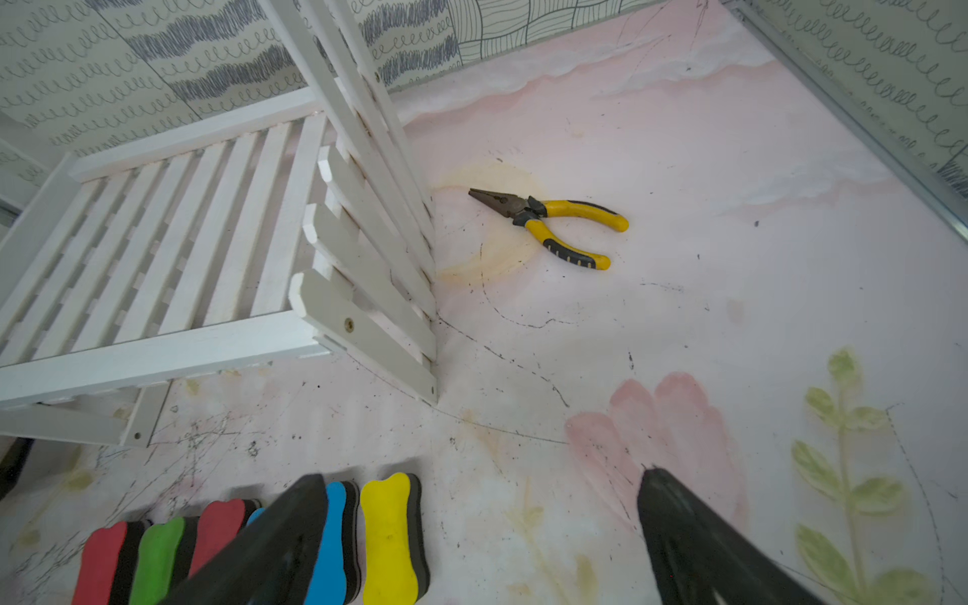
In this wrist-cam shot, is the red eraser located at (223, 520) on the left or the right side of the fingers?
left
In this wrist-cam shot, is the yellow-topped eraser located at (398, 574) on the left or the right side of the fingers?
left
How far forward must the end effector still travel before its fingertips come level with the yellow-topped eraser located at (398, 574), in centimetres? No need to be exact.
5
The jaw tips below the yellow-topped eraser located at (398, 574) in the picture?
no
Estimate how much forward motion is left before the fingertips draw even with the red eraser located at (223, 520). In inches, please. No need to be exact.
4
